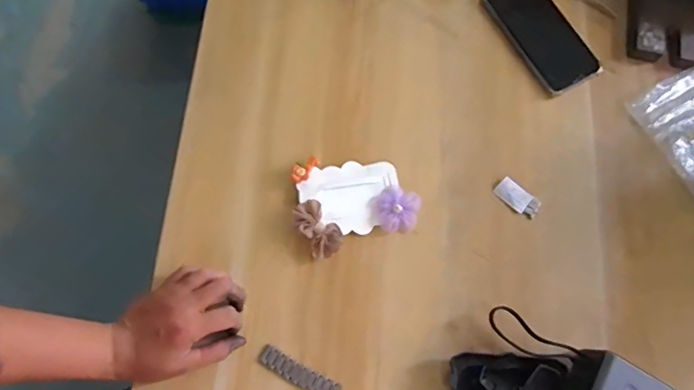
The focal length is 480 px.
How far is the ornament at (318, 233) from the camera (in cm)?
48.9
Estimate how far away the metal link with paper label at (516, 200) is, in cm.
52.5
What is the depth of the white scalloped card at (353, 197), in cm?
50.5
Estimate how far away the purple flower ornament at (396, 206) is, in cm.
50.4
